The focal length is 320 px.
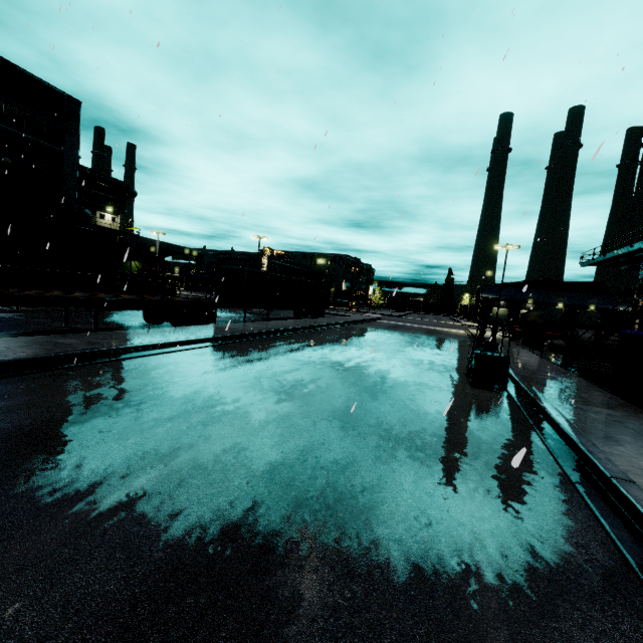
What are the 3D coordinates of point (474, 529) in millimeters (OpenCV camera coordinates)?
(1752, 2384, 3676)

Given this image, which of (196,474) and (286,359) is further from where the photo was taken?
(286,359)

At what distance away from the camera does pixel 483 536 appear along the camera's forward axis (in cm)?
359

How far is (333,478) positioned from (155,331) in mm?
11447

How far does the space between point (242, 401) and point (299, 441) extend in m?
2.11

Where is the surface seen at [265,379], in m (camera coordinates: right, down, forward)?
(-1.54, 1.60, 8.90)

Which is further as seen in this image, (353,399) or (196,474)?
(353,399)

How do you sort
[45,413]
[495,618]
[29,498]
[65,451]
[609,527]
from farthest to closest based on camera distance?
[45,413] > [65,451] > [609,527] > [29,498] > [495,618]

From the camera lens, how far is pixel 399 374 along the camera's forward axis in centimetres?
1141

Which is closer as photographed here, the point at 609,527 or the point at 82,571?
the point at 82,571

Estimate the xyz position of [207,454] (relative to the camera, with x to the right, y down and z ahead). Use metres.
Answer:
(-1.65, 1.93, 4.66)

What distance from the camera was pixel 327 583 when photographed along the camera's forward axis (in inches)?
110

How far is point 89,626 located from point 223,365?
7868 millimetres

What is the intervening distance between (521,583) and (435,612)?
1022mm

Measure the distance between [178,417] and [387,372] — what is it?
755 centimetres

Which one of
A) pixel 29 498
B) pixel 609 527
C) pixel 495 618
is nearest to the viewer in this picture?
pixel 495 618

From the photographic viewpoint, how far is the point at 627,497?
4.24 m

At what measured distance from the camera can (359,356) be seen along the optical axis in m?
14.2

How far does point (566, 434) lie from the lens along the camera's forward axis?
21.2 feet

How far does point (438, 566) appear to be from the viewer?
3104 mm

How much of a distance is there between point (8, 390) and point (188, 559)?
5.92 meters

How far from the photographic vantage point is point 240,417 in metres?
6.12

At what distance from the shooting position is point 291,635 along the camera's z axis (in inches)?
91.7
